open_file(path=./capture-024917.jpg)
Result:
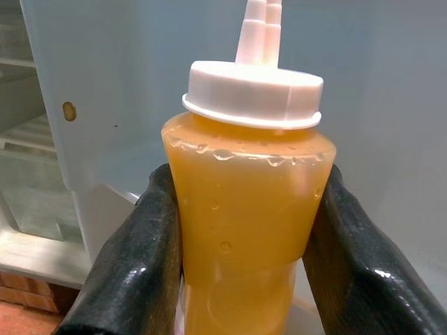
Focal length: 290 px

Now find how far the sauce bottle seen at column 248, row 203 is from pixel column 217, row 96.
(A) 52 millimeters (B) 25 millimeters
B
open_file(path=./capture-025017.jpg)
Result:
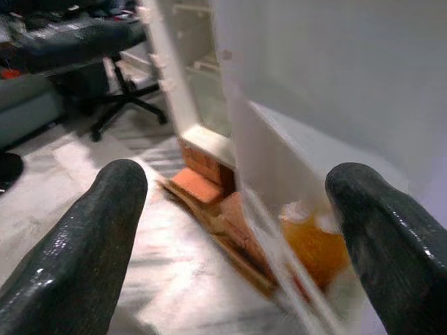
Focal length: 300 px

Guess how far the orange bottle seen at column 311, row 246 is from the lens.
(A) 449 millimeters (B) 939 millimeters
A
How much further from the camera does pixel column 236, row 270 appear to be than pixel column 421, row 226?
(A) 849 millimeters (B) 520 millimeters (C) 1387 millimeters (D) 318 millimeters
A
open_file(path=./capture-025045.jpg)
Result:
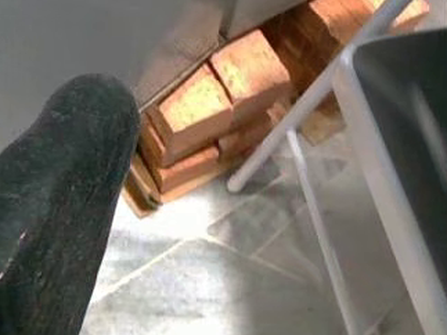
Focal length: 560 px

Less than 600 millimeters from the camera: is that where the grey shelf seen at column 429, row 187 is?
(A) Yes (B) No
A
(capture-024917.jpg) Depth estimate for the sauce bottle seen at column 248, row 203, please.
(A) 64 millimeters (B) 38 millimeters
A
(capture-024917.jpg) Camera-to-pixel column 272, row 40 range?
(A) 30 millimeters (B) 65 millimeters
B
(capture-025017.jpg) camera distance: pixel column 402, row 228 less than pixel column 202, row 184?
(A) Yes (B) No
A
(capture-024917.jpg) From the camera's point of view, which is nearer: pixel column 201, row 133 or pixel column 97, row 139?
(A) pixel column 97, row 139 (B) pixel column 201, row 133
B
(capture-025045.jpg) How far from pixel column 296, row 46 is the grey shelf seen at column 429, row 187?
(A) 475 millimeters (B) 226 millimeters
A
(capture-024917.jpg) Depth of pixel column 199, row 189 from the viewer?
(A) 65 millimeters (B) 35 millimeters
A
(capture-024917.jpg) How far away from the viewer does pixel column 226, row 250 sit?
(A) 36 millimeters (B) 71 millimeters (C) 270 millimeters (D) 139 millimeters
B
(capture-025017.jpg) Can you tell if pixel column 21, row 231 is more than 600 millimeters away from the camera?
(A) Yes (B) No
A
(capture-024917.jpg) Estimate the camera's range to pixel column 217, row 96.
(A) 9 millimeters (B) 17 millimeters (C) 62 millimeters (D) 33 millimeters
C
